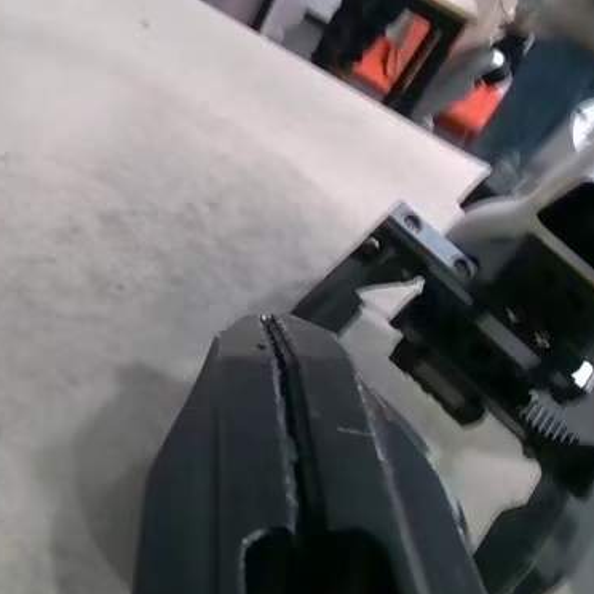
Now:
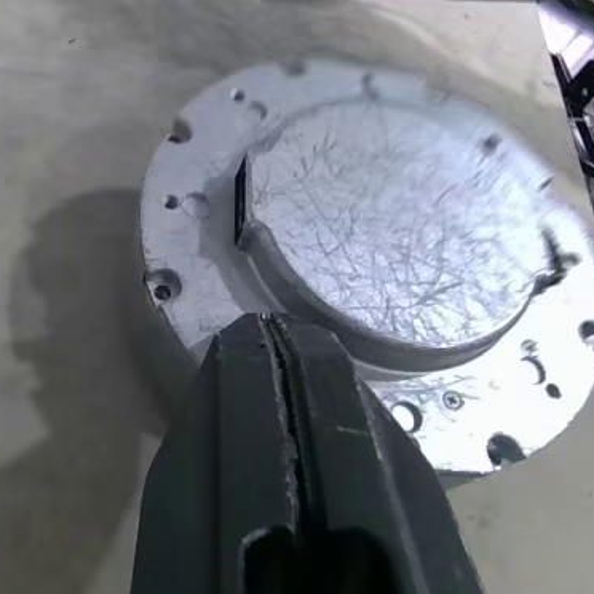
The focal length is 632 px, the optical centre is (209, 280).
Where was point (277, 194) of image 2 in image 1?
hidden
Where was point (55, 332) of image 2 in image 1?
[97, 544]
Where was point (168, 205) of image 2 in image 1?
hidden
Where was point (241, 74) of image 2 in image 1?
hidden
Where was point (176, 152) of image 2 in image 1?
hidden
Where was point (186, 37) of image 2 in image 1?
[207, 277]
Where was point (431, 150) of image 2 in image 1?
hidden
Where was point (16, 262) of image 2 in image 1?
[72, 484]
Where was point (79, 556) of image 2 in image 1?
out of view
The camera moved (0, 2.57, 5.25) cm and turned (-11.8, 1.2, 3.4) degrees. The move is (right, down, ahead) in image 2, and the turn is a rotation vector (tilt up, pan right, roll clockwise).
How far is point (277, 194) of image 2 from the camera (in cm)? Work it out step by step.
Match in image 1: hidden, so can't triangulate
Depth by eye ≈ 11.8 cm
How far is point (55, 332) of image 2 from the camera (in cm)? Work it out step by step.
Match in image 1: (97, 544)
Lens distortion: small
With the camera's turn undone = (97, 544) rotated by (11.8, -1.2, -3.4) degrees = (102, 408)
Disparity in y = 408 − 332 = 76 px
Pixels from centre = 408 − 280 = 128 px
Depth = (focal length × move down − pixels from centre × move ahead) / disparity = (632 × 2.57 − 128 × 5.25) / 76 = (1624.24 − 672) / 76 = 952.24 / 76 = 12.5 cm
